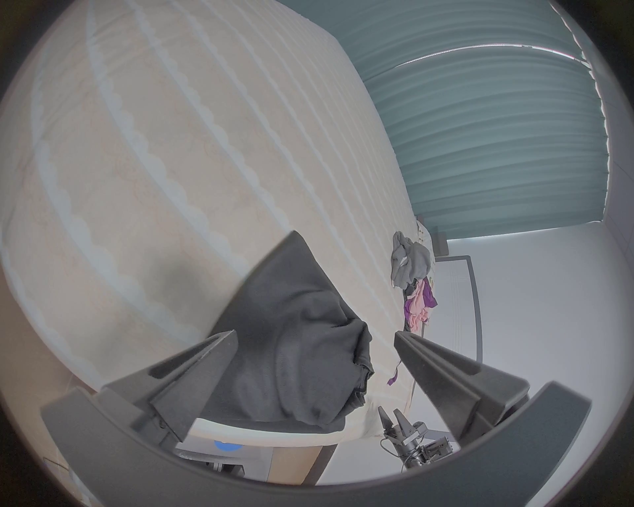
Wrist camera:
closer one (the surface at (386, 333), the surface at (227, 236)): surface at (227, 236)
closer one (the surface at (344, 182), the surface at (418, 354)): surface at (418, 354)
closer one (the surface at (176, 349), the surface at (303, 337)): surface at (176, 349)
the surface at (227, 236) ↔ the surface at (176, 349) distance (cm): 10.6
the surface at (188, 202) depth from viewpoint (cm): 12.1
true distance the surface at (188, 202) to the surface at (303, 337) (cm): 18.2
